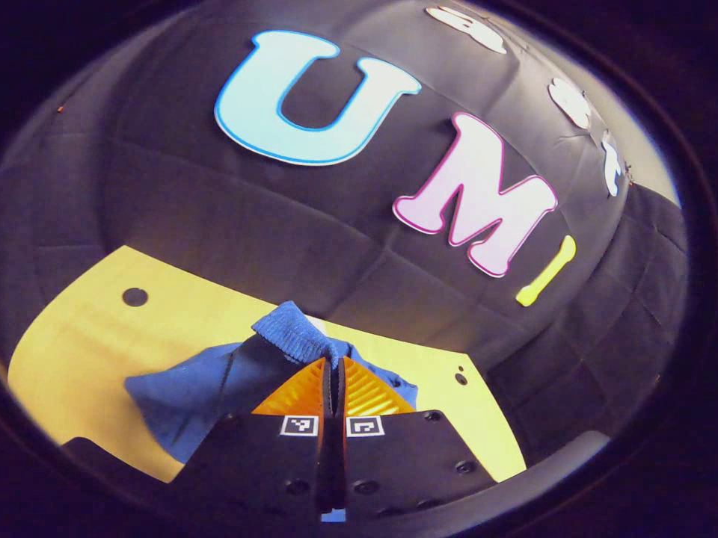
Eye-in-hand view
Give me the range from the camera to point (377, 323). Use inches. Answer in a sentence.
It's 24.2 in away.
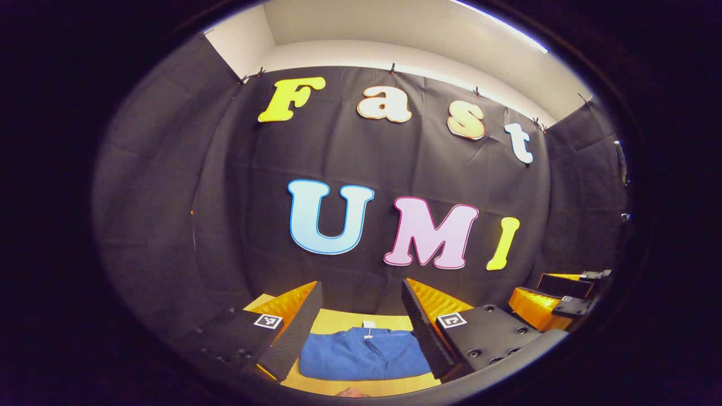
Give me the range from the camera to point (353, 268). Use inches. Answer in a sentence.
It's 25.7 in away.
